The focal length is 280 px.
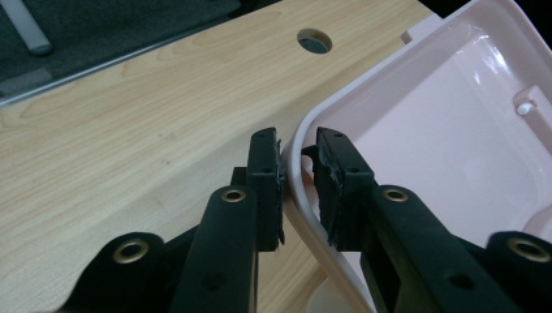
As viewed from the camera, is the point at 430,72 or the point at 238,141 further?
the point at 238,141

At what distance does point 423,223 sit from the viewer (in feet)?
0.213

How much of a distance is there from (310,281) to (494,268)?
0.190 m

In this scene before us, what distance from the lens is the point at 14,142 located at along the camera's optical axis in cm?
23.7

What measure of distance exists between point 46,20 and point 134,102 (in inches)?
48.88

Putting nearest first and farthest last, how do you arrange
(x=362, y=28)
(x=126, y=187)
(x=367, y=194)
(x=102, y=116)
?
(x=367, y=194) → (x=126, y=187) → (x=102, y=116) → (x=362, y=28)

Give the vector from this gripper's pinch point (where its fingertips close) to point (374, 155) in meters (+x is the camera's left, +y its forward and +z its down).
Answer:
(-0.057, 0.077, -0.008)

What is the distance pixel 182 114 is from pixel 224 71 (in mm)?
75

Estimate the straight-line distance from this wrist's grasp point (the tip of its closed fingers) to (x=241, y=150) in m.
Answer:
0.171

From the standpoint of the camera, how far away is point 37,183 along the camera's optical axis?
0.741 feet

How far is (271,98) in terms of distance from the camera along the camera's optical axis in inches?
12.45

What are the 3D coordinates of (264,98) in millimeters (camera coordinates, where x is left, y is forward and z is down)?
(12, 314, -65)

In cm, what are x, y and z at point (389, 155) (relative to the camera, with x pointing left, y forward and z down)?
(-7.9, 19.6, -0.1)

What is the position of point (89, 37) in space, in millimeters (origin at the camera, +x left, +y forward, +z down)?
(750, 1123, -479)

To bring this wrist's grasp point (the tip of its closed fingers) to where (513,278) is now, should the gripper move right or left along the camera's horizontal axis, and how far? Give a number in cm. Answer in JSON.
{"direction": "right", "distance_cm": 3.9}

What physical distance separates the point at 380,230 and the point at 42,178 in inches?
10.56

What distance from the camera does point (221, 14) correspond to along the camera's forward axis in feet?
4.384

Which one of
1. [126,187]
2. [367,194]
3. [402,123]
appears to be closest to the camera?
[367,194]

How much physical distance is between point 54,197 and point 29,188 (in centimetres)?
2.1

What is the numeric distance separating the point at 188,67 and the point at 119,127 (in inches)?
3.95

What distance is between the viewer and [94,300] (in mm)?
50

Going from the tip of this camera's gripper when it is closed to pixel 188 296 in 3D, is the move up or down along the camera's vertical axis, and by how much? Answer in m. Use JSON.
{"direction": "down", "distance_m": 0.017}

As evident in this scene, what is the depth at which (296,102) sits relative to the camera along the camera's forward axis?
0.321 meters

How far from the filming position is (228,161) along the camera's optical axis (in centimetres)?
26.9

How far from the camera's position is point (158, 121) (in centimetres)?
27.4

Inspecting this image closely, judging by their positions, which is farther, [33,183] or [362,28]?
[362,28]

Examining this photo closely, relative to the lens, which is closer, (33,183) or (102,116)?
(33,183)
